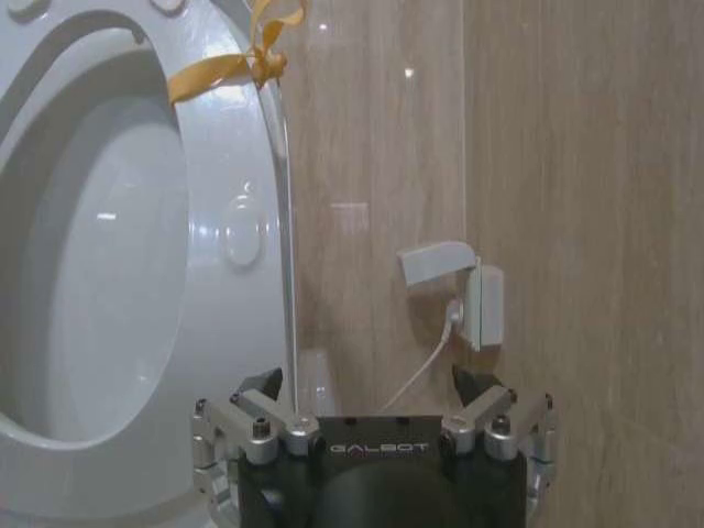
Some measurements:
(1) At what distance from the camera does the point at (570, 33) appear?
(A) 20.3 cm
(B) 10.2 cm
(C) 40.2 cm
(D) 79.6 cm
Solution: C
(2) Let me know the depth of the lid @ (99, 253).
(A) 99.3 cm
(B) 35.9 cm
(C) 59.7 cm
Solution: B
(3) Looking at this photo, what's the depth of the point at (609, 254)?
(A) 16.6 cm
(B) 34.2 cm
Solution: B
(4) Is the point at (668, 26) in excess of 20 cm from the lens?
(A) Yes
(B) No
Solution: A
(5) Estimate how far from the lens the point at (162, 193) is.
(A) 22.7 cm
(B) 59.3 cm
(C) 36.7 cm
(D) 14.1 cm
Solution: C
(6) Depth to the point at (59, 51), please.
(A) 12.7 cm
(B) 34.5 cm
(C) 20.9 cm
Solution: B
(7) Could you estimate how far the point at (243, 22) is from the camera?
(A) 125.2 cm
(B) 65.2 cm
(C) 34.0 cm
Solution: C
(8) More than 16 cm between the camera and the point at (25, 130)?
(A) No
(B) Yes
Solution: B
